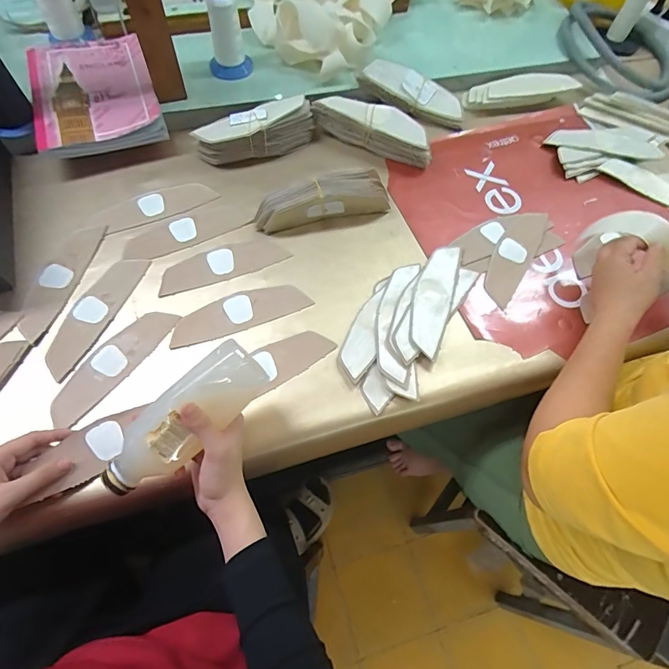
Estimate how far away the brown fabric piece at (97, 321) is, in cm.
52.6
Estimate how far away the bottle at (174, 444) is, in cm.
39.0
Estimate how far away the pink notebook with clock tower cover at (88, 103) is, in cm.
64.8
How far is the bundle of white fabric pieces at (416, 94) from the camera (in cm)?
67.4
